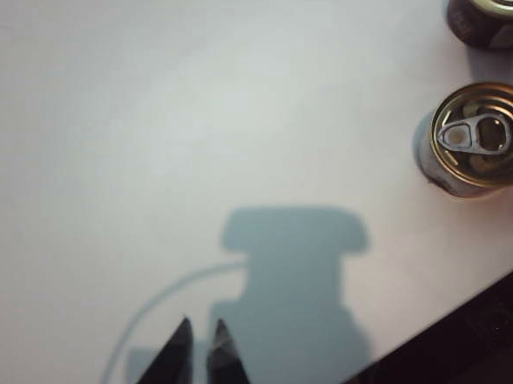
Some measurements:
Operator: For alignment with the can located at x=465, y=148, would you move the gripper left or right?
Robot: right
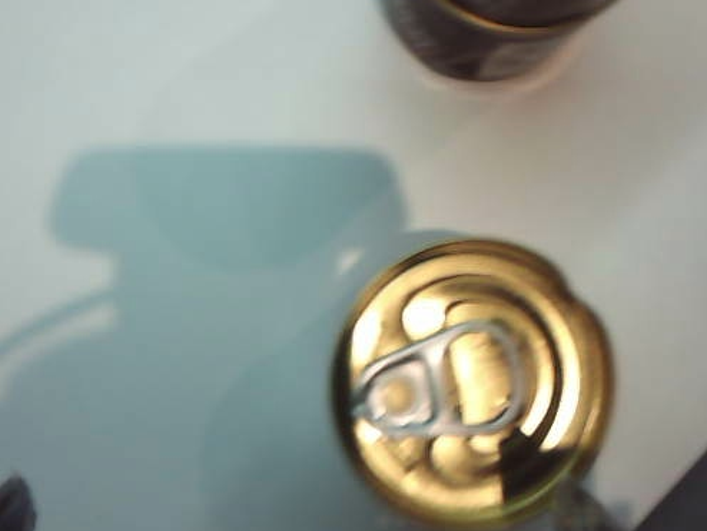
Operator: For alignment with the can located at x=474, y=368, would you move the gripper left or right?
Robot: right
